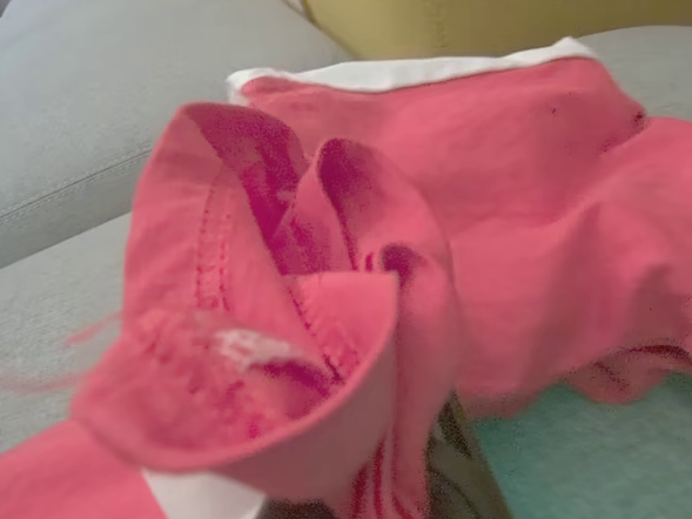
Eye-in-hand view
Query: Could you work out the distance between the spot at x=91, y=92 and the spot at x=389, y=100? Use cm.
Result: 48.9 centimeters
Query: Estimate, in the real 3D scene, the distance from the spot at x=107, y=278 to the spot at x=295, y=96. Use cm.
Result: 13.7 centimeters
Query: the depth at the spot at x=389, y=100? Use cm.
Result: 20.3 centimeters
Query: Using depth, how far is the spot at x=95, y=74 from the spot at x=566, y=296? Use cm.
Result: 62.6 centimeters
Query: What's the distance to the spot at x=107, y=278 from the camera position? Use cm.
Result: 27.2 centimeters
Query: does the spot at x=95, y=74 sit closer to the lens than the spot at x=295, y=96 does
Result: No
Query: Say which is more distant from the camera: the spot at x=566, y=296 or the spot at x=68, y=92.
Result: The spot at x=68, y=92
